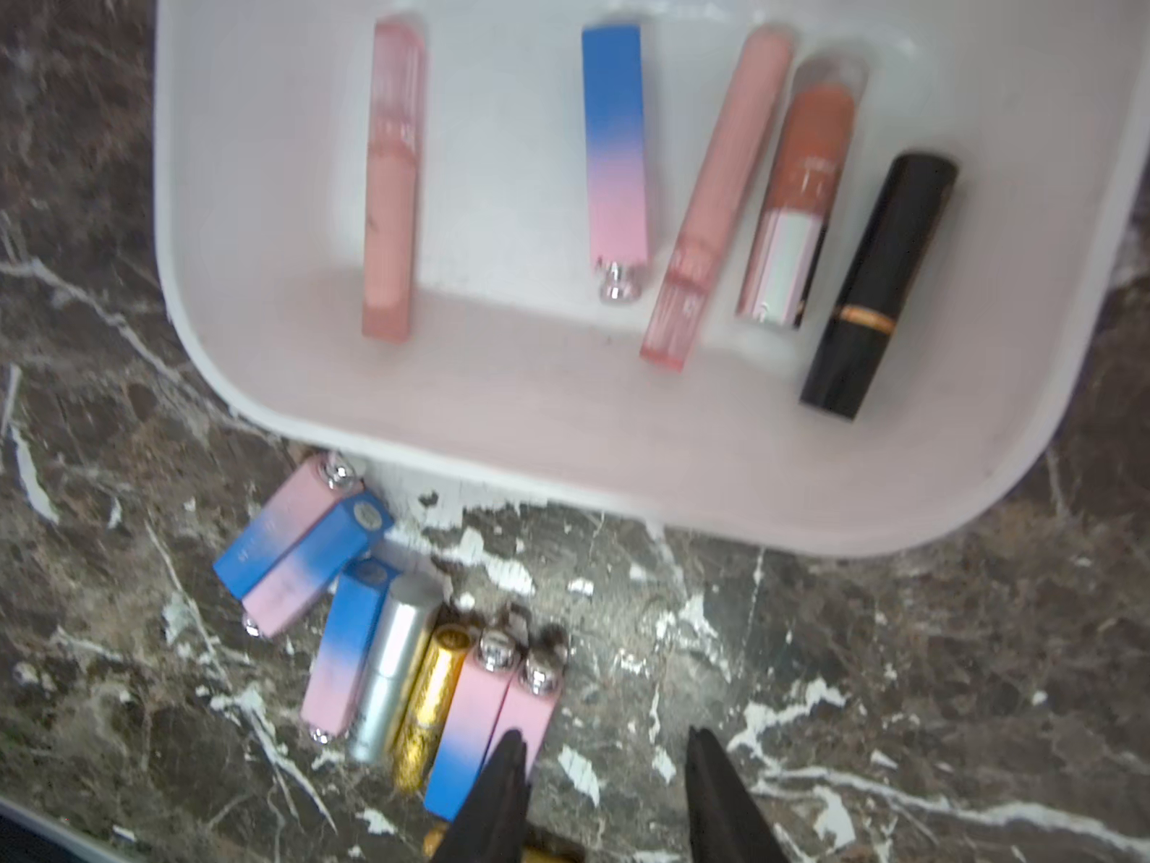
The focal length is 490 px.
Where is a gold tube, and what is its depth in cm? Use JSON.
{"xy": [432, 694], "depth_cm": 20.6}
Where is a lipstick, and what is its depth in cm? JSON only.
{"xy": [919, 182], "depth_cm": 14.8}
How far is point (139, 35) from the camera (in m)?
0.208
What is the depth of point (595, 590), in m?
0.206
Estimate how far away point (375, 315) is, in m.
0.188
